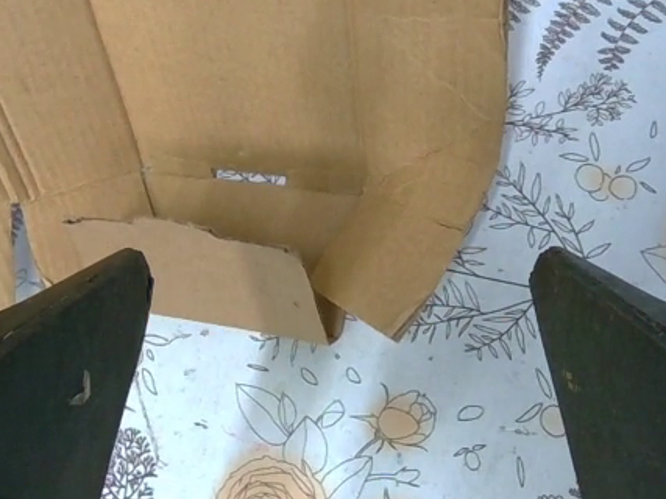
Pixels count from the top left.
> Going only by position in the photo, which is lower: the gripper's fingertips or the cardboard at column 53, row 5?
the gripper's fingertips
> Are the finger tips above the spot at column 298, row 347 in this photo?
yes
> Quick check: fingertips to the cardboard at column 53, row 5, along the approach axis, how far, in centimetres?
9.9
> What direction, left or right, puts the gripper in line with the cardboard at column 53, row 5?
left
